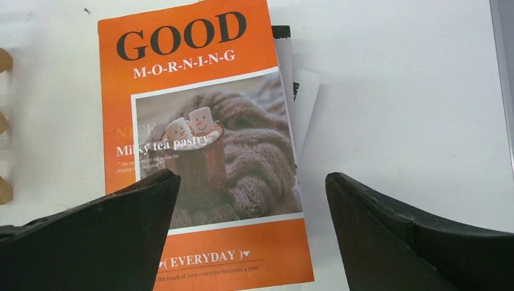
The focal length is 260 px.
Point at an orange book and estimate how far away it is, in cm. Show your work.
Location: (197, 122)
Edges: (105, 164), (291, 136)
Size in the image = √((291 − 105)² + (164 − 136)²) = 188 px
Actual size ≈ 17.2 cm
Depth = focal length × actual size / size in the image = 260 × 17.2 / 188 = 23.8 cm
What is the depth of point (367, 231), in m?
0.099
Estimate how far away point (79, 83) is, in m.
0.361
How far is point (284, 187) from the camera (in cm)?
22.0
